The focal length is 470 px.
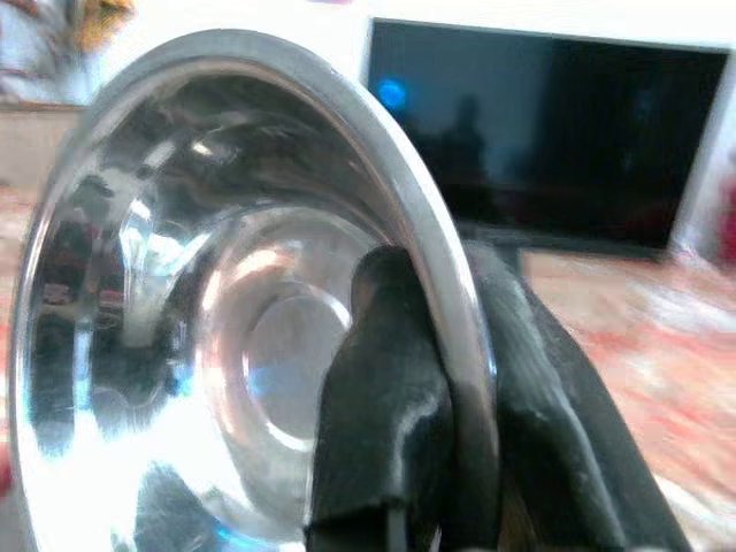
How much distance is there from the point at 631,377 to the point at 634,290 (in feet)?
1.13

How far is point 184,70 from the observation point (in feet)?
0.30

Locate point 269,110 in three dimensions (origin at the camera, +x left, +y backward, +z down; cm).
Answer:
(2.1, -10.1, -3.4)

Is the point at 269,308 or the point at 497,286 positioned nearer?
the point at 497,286

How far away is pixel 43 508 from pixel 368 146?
13.8cm

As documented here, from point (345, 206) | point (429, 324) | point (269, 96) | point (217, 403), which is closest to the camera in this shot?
point (429, 324)

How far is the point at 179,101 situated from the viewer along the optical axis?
105 millimetres

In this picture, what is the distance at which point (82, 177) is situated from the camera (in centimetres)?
12.2

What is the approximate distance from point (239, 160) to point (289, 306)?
0.04m

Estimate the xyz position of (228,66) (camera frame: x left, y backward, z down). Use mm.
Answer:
(26, -85, -37)

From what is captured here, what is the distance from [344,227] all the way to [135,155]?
5.9 cm

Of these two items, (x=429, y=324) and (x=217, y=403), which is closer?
(x=429, y=324)

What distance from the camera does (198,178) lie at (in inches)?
5.11

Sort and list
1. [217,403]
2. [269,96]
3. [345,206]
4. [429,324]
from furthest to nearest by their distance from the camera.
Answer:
[217,403] → [345,206] → [269,96] → [429,324]

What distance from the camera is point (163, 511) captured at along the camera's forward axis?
0.440 feet

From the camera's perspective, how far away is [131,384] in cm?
14.4

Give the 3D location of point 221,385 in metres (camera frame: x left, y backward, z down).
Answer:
(0.046, -0.145, 0.038)

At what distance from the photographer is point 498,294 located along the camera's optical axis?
0.210ft

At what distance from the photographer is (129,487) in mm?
136

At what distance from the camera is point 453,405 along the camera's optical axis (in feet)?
0.19
